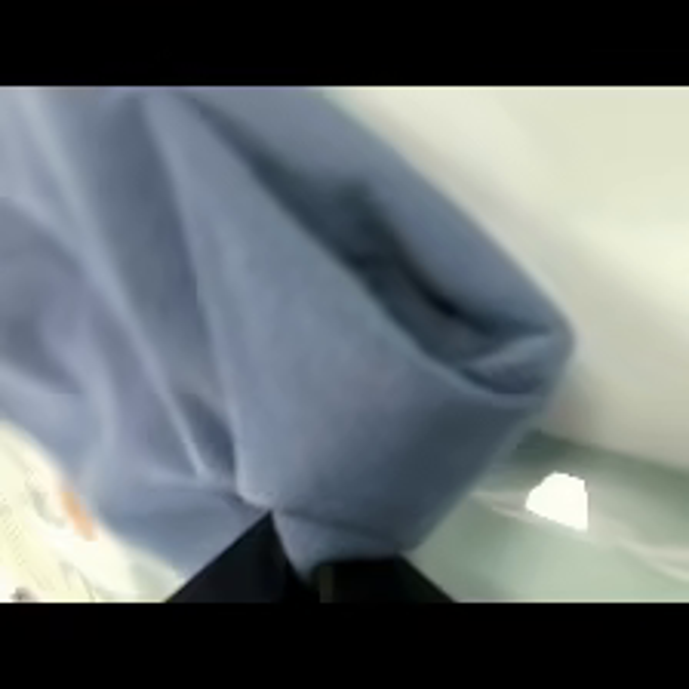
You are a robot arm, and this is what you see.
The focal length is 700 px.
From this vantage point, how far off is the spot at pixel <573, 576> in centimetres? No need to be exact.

Its depth is about 15 cm.

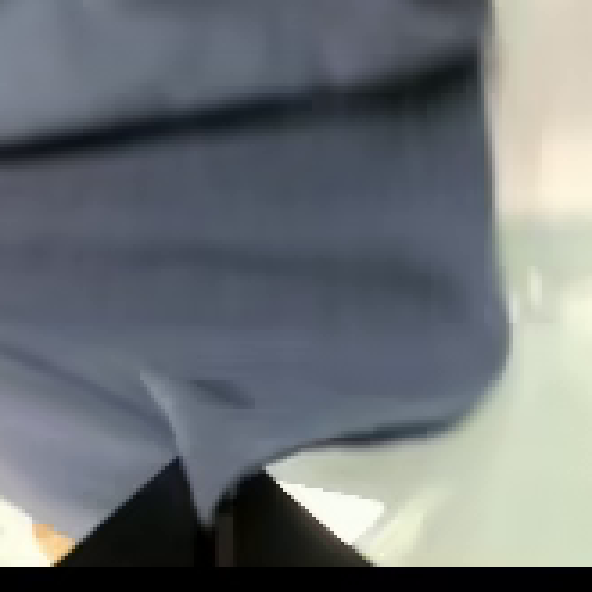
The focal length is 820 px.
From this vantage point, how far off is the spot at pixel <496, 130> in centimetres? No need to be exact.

Its depth is about 19 cm.

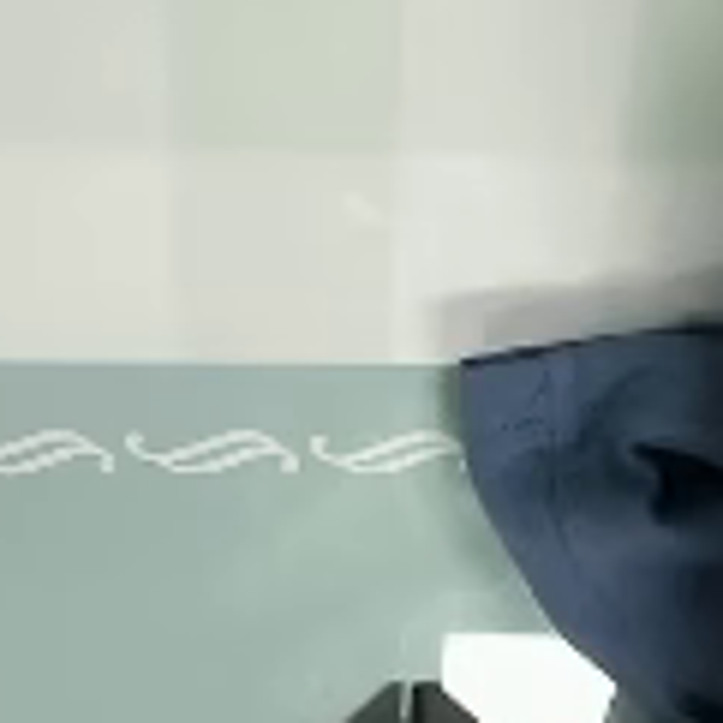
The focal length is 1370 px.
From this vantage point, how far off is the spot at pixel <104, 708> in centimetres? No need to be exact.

Its depth is about 31 cm.

